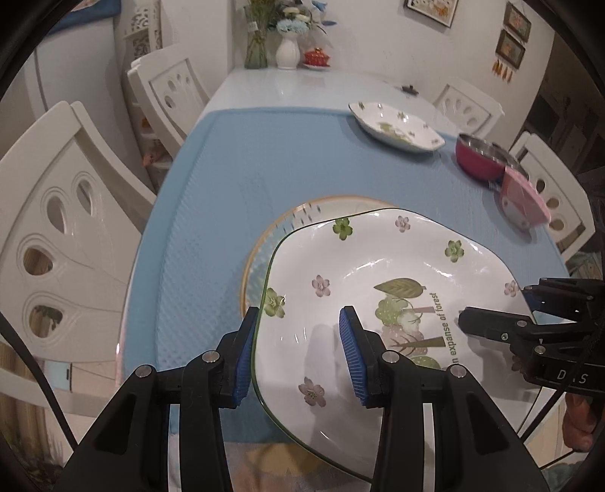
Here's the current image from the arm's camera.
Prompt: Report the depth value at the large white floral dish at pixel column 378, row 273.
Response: 0.15 m

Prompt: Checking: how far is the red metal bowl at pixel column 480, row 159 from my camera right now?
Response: 0.28 m

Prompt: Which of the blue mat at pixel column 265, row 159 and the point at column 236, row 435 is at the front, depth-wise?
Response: the point at column 236, row 435

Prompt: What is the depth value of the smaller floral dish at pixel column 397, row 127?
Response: 0.37 m

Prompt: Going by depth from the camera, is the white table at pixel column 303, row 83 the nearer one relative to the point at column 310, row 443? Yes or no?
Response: no

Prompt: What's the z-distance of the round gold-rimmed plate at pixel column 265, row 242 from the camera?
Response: 0.16 m

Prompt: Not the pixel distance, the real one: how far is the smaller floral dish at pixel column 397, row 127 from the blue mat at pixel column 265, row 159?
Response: 0.29 m

